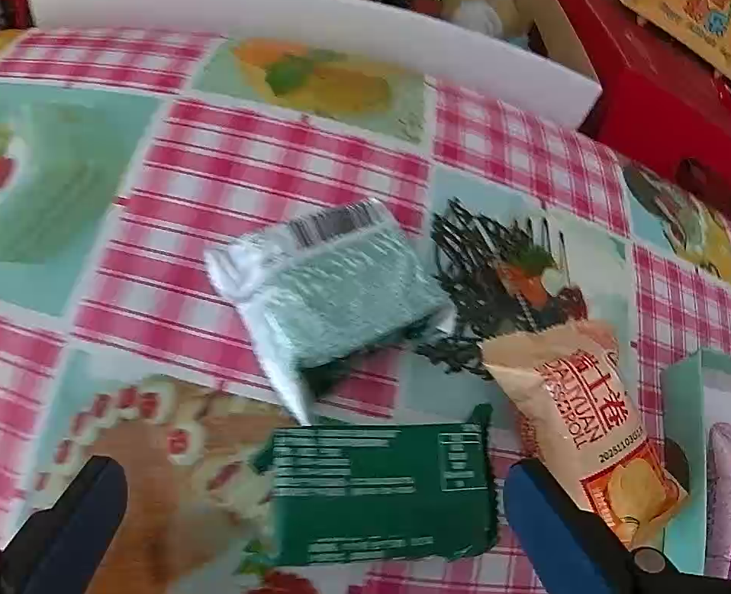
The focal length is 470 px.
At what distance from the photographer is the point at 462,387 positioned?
0.179 metres

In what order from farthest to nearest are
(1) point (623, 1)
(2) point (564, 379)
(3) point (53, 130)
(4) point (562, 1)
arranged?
(4) point (562, 1)
(1) point (623, 1)
(3) point (53, 130)
(2) point (564, 379)

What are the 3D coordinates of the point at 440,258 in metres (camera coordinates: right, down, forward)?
(0.033, -0.017, 0.201)

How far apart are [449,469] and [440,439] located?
0.033ft

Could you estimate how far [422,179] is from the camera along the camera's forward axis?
213 mm

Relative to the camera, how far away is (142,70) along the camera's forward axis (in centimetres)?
20.1

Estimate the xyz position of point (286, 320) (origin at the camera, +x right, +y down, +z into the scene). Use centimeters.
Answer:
(-2.5, 0.7, 14.4)

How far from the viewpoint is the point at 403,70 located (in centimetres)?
25.0

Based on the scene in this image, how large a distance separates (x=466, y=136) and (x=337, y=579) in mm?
211

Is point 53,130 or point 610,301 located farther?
point 610,301

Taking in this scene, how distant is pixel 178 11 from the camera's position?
0.793ft

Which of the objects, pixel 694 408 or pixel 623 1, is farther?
pixel 623 1

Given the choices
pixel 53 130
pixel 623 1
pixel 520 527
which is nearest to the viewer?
pixel 520 527

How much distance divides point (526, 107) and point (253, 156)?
189 mm

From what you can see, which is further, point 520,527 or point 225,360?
point 225,360

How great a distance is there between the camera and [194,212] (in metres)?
0.181

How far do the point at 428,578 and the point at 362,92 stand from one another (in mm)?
222

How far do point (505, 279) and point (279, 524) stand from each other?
5.63 inches

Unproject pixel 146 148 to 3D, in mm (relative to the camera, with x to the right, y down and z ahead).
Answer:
(-96, -68, 186)

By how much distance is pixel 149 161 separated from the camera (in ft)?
0.604

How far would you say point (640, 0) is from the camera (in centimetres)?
35.9

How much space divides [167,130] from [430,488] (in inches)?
7.23

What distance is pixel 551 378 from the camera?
0.154 m
